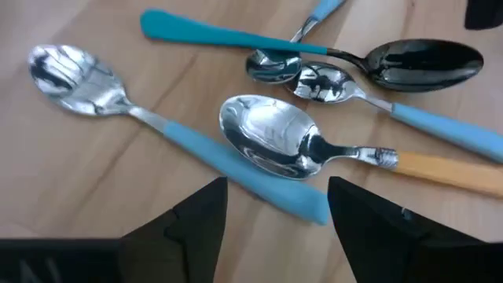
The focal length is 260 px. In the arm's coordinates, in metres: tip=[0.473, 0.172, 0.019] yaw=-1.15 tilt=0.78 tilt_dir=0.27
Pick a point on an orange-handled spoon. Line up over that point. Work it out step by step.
Orange-handled spoon: at (299, 148)
Spot straight below the gripper: (272, 191)
Gap right in the image ~ 0.010 m
Gap up in the image ~ 0.017 m
Image right, in the arm's axes = (cos(yaw), sin(yaw)) = (cos(-1.15), sin(-1.15)) = (0.408, -0.913)
Image up, in the arm's axes = (-sin(yaw), cos(yaw)) = (0.913, 0.408)
Move = gap right * image right + gap up * image up = 0.010 * (0.408, -0.913) + 0.017 * (0.913, 0.408) = (0.020, -0.002) m
Target = tip + move = (0.473, 0.172) + (0.020, -0.002) = (0.493, 0.170) m
Distance to move = sqrt(0.020**2 + (-0.002)**2) = 0.02010 m
Lined up already (within 0.02 m)? 0.02010 >= 0.02, so no
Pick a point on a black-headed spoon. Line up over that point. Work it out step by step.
Black-headed spoon: at (425, 60)
Spot straight below the gripper: (272, 191)
Gap right in the image ~ 0.088 m
Gap up in the image ~ 0.075 m
Image right, in the arm's axes = (cos(yaw), sin(yaw)) = (cos(-1.15), sin(-1.15)) = (0.408, -0.913)
Image up, in the arm's axes = (-sin(yaw), cos(yaw)) = (0.913, 0.408)
Move = gap right * image right + gap up * image up = 0.088 * (0.408, -0.913) + 0.075 * (0.913, 0.408) = (0.104, -0.050) m
Target = tip + move = (0.473, 0.172) + (0.104, -0.050) = (0.577, 0.122) m
Distance to move = sqrt(0.104**2 + (-0.050)**2) = 0.115 m
Lined up already (within 0.02 m)? 0.115 >= 0.02, so no
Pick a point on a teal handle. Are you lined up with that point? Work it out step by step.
Teal handle: at (228, 35)
Spot straight below the gripper: (272, 191)
Gap right in the image ~ -0.024 m
Gap up in the image ~ 0.090 m
Image right, in the arm's axes = (cos(yaw), sin(yaw)) = (cos(-1.15), sin(-1.15)) = (0.408, -0.913)
Image up, in the arm's axes = (-sin(yaw), cos(yaw)) = (0.913, 0.408)
Move = gap right * image right + gap up * image up = -0.024 * (0.408, -0.913) + 0.090 * (0.913, 0.408) = (0.072, 0.059) m
Target = tip + move = (0.473, 0.172) + (0.072, 0.059) = (0.545, 0.231) m
Distance to move = sqrt(0.072**2 + 0.059**2) = 0.093 m
Lined up (within 0.02 m)? 0.093 >= 0.02, so no
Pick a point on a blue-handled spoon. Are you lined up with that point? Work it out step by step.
Blue-handled spoon: at (157, 125)
Spot straight below the gripper: (272, 191)
Gap right in the image ~ -0.057 m
Gap up in the image ~ 0.030 m
Image right, in the arm's axes = (cos(yaw), sin(yaw)) = (cos(-1.15), sin(-1.15)) = (0.408, -0.913)
Image up, in the arm's axes = (-sin(yaw), cos(yaw)) = (0.913, 0.408)
Move = gap right * image right + gap up * image up = -0.057 * (0.408, -0.913) + 0.030 * (0.913, 0.408) = (0.004, 0.064) m
Target = tip + move = (0.473, 0.172) + (0.004, 0.064) = (0.477, 0.236) m
Distance to move = sqrt(0.004**2 + 0.064**2) = 0.064 m
Lined up (within 0.02 m)? 0.064 >= 0.02, so no
